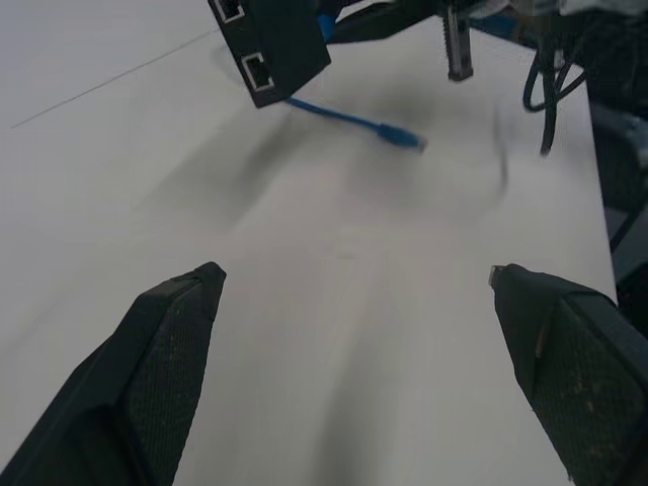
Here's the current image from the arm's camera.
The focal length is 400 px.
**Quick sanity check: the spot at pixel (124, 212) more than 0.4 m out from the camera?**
Nope

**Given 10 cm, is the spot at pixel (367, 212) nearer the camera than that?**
Nope

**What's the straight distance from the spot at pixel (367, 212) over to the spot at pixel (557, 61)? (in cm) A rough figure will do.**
15 cm

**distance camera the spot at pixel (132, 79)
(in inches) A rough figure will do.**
11 in

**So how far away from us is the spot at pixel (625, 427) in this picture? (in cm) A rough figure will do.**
6 cm

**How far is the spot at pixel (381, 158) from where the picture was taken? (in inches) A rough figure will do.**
11 in

